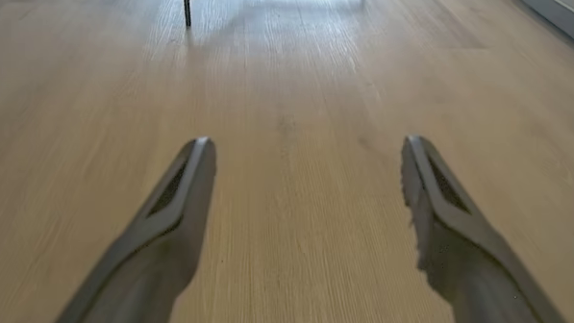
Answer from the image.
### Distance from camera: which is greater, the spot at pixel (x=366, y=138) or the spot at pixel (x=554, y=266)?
The spot at pixel (x=366, y=138)

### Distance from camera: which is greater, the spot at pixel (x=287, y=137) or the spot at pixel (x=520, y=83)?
The spot at pixel (x=520, y=83)

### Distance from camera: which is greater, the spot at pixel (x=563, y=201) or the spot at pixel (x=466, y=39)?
The spot at pixel (x=466, y=39)

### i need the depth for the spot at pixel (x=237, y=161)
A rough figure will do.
92 centimetres

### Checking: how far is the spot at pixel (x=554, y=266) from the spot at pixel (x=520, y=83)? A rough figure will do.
59 centimetres

